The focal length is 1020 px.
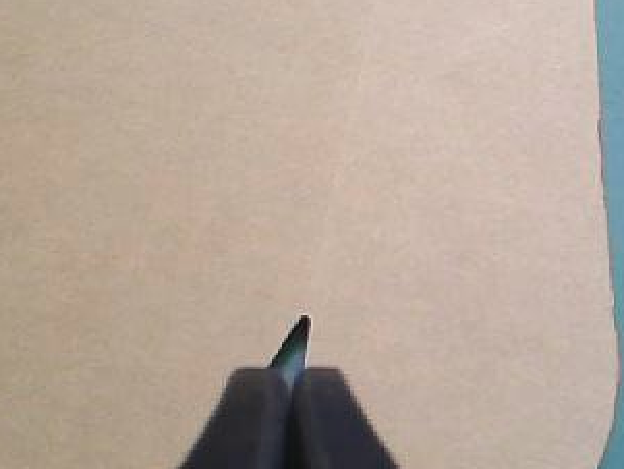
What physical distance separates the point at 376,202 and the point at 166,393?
0.110 m

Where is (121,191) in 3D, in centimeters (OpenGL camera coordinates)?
(-6.9, 1.5, -36.7)

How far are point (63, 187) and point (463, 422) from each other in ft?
0.533

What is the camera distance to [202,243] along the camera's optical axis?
354mm

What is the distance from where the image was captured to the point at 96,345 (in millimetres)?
322

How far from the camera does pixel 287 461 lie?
100mm

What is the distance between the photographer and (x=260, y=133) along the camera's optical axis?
1.295 feet

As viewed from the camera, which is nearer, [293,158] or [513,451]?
[513,451]

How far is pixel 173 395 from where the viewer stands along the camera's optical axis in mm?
312

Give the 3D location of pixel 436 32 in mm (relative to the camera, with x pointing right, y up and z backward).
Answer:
(55, 90, -451)

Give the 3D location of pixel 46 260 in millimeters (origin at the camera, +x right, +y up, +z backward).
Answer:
(-89, -9, -343)

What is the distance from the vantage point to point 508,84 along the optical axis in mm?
429

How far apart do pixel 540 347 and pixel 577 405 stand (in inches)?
0.88

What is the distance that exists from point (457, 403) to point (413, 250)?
6.3 cm

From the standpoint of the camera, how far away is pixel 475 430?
31.3 centimetres

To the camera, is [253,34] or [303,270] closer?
[303,270]

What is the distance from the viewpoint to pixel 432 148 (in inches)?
15.66

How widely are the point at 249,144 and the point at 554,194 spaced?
116 mm

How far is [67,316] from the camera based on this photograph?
32.8 centimetres

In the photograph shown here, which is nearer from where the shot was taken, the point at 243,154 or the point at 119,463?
the point at 119,463

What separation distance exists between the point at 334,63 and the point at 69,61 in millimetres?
111
